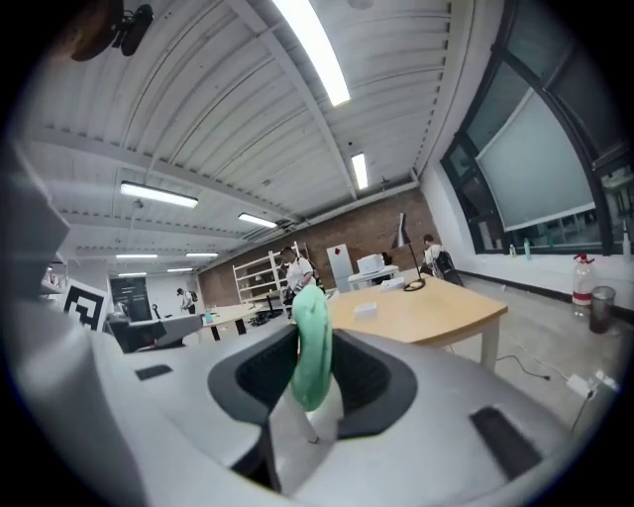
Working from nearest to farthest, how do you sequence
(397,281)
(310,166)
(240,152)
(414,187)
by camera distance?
1. (397,281)
2. (240,152)
3. (310,166)
4. (414,187)

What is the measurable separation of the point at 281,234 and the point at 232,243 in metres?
1.859

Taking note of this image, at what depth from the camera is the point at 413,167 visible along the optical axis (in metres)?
3.259

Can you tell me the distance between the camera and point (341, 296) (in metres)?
1.297

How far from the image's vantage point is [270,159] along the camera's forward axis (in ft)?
7.013

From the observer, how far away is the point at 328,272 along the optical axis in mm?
4671

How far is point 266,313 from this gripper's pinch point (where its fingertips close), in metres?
4.809

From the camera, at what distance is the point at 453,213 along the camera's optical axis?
246.1cm

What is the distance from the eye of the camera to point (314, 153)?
2.257 meters

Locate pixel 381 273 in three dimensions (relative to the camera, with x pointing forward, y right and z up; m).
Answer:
(2.126, 0.973, -0.336)

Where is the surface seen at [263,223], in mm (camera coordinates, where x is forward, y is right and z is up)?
(3557, -1343, 701)

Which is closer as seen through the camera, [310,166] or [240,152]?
[240,152]

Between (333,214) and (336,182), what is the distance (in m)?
1.105

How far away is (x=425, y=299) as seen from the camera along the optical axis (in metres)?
0.638

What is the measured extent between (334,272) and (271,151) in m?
3.059

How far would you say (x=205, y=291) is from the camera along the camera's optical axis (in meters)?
5.235

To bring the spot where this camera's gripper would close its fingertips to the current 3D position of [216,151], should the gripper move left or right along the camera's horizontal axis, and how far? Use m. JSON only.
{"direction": "left", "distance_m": 1.373}

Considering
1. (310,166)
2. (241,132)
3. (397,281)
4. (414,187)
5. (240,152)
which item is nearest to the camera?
(397,281)

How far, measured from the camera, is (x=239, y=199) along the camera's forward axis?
2600 mm

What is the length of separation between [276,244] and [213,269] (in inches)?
112.62

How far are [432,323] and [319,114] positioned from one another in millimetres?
2114

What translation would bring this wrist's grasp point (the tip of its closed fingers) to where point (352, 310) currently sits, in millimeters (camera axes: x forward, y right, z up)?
(753, 220, -306)

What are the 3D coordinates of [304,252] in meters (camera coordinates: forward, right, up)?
(4.927, -0.413, -0.019)

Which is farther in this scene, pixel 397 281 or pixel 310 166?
pixel 310 166

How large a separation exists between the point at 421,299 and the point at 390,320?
0.781ft

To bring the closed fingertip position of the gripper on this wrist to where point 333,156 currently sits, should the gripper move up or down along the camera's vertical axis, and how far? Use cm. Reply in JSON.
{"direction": "up", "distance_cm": 176.6}

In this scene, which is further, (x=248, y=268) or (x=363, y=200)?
(x=248, y=268)
